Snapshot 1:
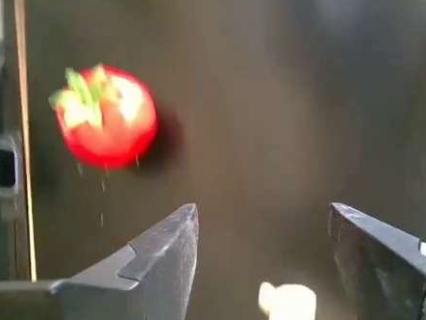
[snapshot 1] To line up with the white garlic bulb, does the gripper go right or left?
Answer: Right.
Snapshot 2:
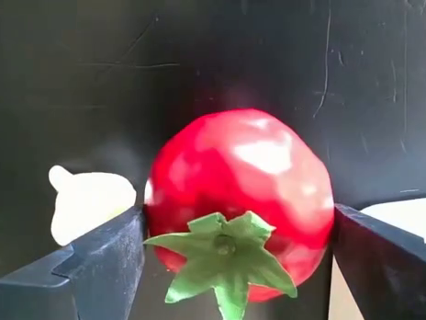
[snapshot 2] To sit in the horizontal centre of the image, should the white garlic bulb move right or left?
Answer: Right.
